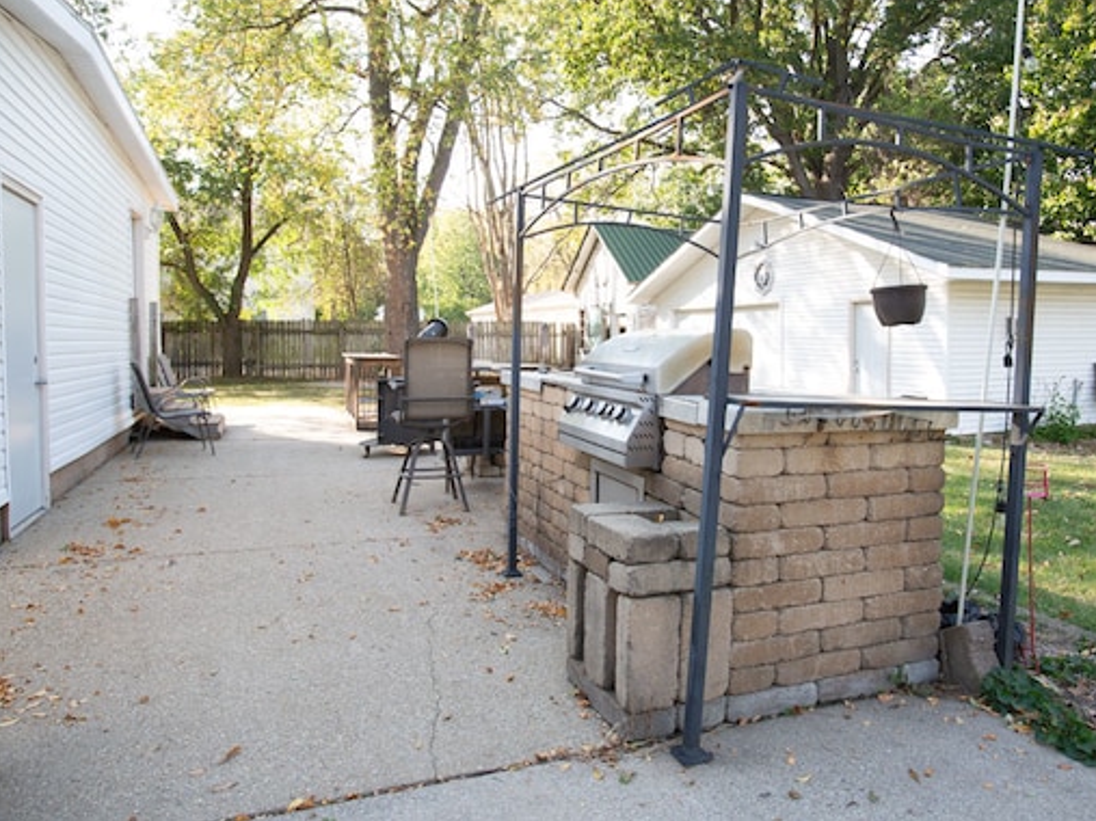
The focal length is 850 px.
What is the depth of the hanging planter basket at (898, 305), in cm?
375.3
